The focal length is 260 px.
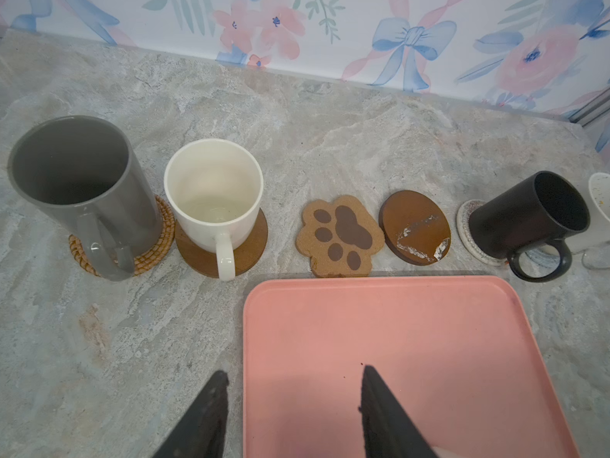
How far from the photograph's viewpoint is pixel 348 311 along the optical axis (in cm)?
31.0

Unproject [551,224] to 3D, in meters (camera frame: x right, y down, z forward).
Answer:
(0.294, -0.005, 0.327)

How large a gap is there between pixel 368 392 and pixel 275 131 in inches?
14.41

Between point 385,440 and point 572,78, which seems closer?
point 385,440

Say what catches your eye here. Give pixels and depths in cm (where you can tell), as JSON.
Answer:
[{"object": "cream cup", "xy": [213, 196]}, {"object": "grey cup", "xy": [78, 185]}, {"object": "black cup", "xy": [526, 213], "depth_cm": 34.2}, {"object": "wooden round", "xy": [246, 245]}, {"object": "rattan coaster", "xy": [159, 245], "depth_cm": 28.2}, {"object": "paw coaster", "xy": [341, 235], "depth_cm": 34.4}]

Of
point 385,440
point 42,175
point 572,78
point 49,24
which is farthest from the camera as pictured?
point 572,78

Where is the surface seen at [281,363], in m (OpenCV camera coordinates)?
(-0.026, 0.133, 0.271)

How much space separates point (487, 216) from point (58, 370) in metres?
0.526

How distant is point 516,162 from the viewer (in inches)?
19.48

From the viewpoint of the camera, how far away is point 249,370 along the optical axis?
0.261 metres

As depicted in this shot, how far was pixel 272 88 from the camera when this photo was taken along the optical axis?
427 mm

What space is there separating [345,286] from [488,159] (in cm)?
37.0

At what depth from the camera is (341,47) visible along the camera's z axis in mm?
456

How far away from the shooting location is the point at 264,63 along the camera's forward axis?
1.500 feet

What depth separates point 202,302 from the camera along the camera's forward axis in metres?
0.277

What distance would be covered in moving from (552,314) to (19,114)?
0.746 metres

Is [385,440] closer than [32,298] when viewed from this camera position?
Yes

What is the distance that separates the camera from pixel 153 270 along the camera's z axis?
0.276 meters
